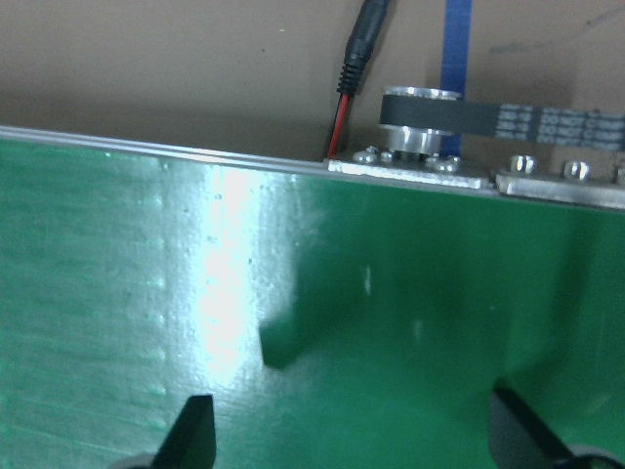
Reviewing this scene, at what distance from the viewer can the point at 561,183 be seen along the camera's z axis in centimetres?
12.2

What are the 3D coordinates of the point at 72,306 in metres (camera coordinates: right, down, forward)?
(-0.094, 0.029, 0.173)

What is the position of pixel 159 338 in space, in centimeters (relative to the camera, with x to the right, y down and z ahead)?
(-5.9, 3.9, 16.6)

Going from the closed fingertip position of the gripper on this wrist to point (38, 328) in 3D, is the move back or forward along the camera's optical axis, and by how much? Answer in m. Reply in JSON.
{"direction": "forward", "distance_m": 0.020}

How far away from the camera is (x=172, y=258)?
157 mm

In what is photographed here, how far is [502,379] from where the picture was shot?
0.140 metres

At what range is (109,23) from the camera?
0.704 feet

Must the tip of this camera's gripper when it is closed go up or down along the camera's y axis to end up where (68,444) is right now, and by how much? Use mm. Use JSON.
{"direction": "down", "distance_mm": 30}

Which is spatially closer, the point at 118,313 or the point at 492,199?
the point at 492,199

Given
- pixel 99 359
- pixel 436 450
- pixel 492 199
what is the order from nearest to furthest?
pixel 492 199
pixel 436 450
pixel 99 359

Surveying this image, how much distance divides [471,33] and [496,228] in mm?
95

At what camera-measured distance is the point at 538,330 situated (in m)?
0.134

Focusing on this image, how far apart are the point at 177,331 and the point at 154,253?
0.030 meters

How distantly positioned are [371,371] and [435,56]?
0.419 feet

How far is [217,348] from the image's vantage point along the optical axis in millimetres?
162

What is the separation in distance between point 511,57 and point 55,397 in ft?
0.759

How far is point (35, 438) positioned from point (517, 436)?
7.58 inches

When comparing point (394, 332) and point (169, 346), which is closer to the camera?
point (394, 332)

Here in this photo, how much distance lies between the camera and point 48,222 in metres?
0.166

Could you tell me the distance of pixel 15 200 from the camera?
16.8 cm

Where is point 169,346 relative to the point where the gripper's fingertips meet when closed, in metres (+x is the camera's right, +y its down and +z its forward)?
(-0.066, -0.018, 0.006)

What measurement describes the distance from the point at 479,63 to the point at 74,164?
15.9 cm

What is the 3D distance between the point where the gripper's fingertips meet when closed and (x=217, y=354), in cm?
5.0

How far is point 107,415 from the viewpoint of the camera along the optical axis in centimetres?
18.1

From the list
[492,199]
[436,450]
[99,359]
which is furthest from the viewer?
[99,359]

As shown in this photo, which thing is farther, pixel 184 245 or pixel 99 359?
pixel 99 359

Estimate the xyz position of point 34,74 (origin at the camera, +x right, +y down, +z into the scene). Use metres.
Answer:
(-0.145, -0.080, 0.230)
